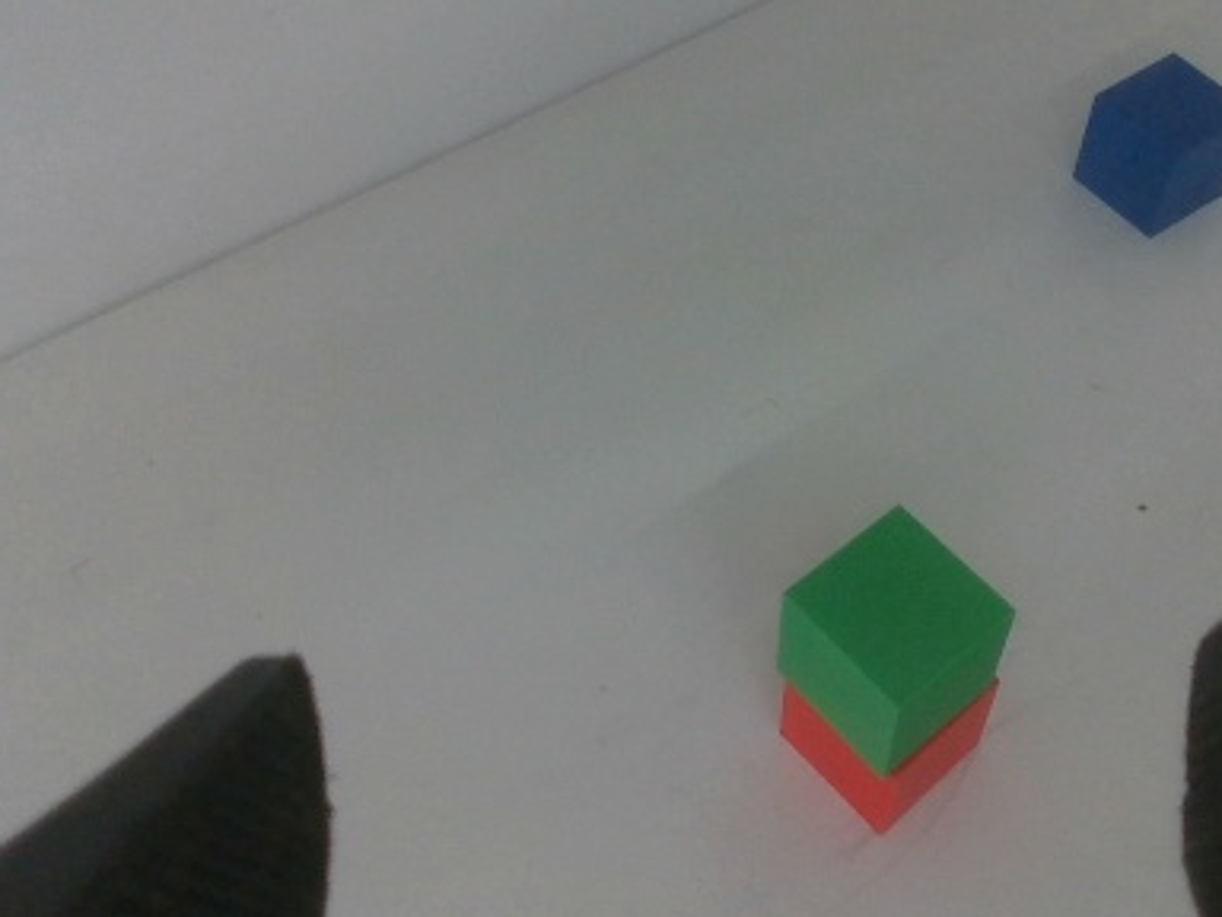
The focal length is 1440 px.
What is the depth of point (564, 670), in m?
0.54
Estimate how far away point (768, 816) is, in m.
0.50
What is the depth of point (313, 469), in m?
0.60
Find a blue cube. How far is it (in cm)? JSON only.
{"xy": [1172, 125], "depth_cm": 63.3}
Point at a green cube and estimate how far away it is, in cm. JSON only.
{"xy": [895, 622], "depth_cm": 40.5}
